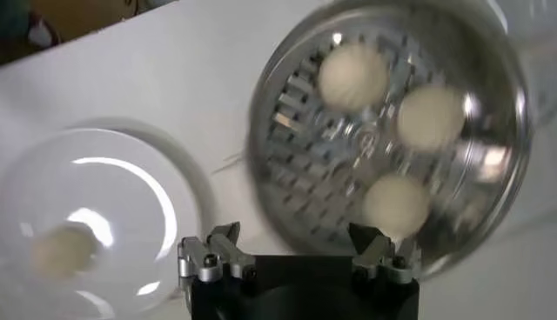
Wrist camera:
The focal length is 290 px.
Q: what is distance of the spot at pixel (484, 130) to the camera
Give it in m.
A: 0.343 m
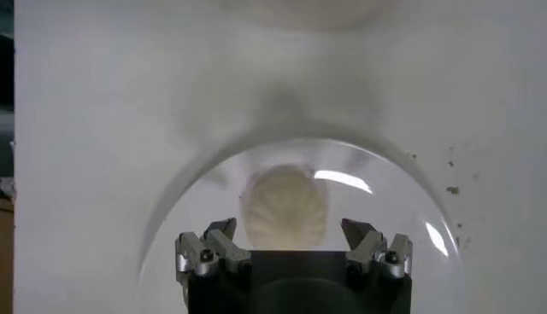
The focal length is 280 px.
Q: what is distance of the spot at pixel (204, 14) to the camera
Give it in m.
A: 0.282 m
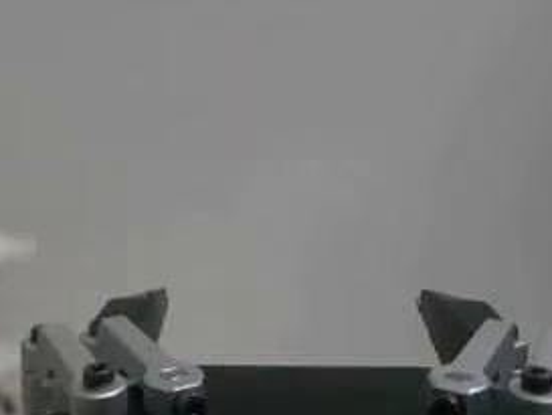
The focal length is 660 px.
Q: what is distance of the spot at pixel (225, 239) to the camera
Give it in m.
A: 0.673 m
